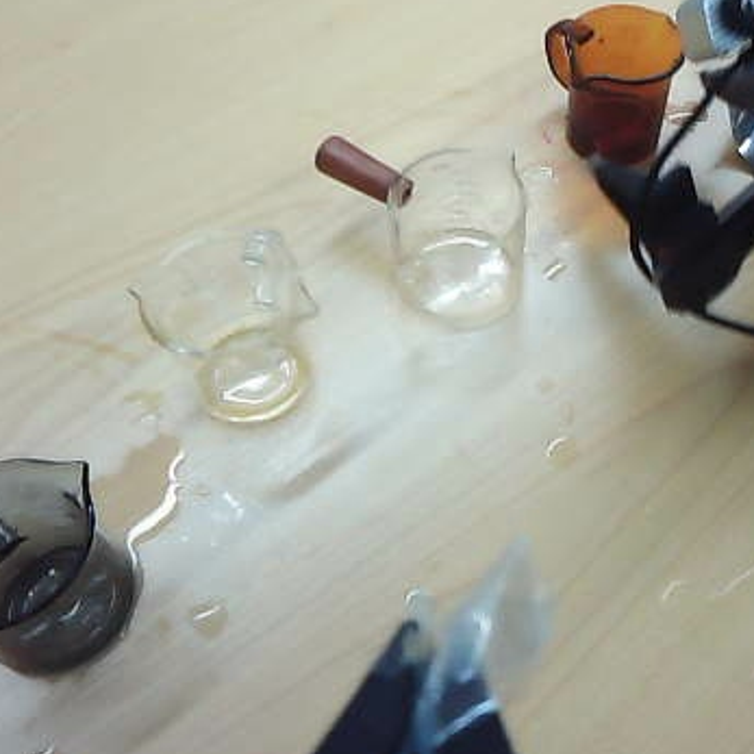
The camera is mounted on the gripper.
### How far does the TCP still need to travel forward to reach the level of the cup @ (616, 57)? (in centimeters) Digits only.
40.4

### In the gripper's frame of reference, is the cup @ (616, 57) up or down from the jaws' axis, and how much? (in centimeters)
6.3 down

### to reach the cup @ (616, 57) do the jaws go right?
Yes

